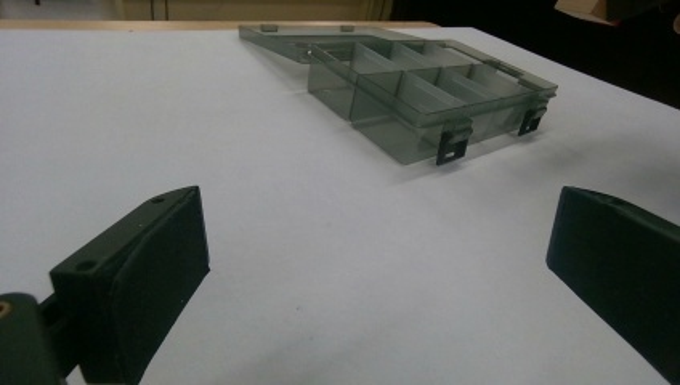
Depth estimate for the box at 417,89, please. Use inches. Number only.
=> 10.6
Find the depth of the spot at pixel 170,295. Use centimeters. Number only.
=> 7.6
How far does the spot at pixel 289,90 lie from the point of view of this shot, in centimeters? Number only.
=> 30.5
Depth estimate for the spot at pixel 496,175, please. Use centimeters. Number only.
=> 25.8
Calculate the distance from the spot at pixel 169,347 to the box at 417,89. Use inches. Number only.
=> 9.2
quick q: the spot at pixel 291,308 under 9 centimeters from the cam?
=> No
